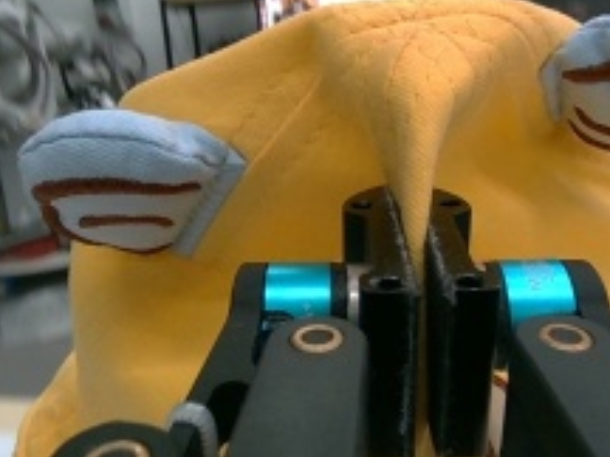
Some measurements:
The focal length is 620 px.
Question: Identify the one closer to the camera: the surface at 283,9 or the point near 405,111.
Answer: point near 405,111

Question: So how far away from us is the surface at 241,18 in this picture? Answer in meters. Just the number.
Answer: 3.22

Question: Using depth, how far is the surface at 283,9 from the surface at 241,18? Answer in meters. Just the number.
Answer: 1.66

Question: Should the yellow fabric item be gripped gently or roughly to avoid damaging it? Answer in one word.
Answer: Gently

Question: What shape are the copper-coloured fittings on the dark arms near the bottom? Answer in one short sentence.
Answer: They are round rings.

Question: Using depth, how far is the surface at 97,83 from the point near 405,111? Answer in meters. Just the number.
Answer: 3.23

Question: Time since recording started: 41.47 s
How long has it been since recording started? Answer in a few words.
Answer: 41.47 seconds

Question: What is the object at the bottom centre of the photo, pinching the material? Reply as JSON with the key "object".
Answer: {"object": "robot gripper"}

